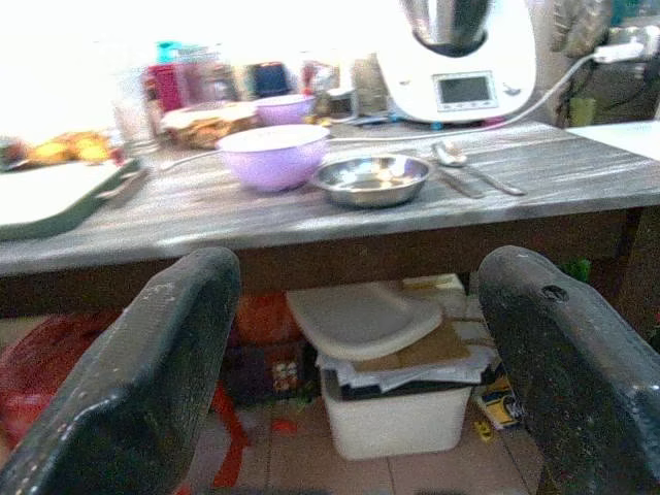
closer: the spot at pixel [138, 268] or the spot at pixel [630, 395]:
the spot at pixel [630, 395]
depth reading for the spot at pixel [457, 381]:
85.8 centimetres
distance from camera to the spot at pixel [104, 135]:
76.7 centimetres
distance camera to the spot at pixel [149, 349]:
6.0 centimetres
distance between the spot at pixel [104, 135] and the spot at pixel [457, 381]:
83.2 centimetres
